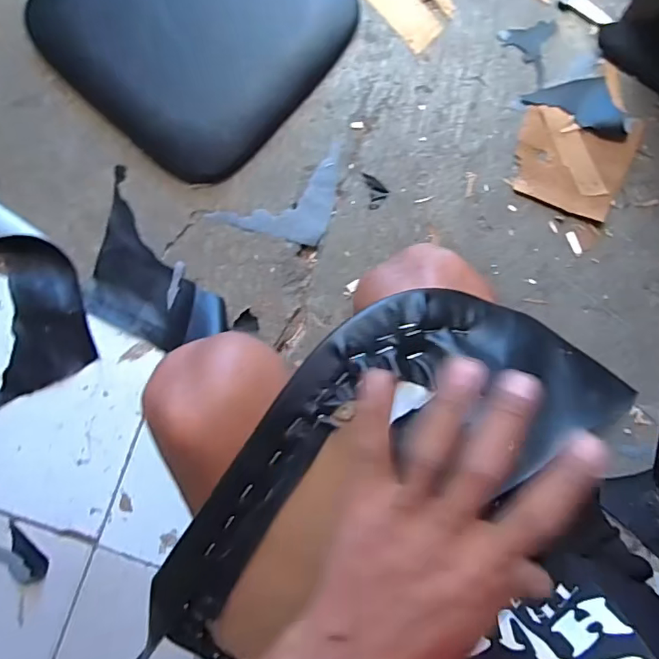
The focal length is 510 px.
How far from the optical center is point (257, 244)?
0.729 m

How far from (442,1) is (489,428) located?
0.654 metres

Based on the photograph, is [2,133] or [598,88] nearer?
[598,88]

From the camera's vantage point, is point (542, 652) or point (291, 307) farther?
point (291, 307)

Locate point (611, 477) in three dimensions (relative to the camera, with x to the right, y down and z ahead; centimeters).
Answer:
(39.0, 19.9, 66.8)

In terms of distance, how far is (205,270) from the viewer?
740mm

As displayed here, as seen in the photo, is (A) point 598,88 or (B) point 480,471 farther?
(A) point 598,88

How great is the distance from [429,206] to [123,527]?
0.593 metres

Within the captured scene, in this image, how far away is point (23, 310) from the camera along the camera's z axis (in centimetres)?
76.4

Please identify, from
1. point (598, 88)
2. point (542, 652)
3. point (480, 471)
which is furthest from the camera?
point (598, 88)

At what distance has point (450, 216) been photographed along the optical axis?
68.3cm

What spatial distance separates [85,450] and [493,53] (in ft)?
2.540

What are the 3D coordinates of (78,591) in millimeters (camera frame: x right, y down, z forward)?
(-318, 339, 766)

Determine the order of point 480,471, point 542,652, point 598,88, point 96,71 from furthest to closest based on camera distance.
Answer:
1. point 96,71
2. point 598,88
3. point 542,652
4. point 480,471

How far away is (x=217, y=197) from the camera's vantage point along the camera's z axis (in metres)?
0.734

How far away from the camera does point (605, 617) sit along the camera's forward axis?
0.318m

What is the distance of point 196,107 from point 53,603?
2.245 feet

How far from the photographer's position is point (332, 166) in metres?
0.700

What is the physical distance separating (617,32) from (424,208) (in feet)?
1.170

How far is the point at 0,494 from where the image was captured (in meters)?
0.774

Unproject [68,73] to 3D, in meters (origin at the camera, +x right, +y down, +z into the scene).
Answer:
(-0.347, -0.356, 0.738)

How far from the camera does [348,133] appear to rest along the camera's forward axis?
27.38 inches

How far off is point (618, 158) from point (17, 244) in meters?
0.840
